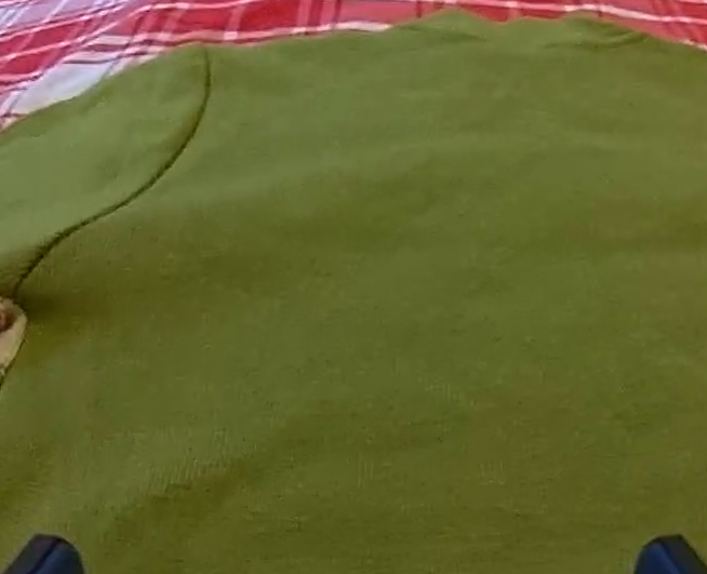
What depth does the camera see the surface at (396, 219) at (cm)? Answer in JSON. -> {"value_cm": 21.6}
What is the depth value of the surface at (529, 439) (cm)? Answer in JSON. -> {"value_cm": 16.1}
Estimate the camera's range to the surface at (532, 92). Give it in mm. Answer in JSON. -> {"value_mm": 284}
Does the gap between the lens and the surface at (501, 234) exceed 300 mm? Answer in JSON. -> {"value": false}
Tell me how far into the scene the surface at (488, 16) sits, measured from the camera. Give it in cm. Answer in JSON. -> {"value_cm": 36.1}
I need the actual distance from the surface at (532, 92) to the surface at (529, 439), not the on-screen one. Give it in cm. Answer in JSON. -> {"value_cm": 18.0}
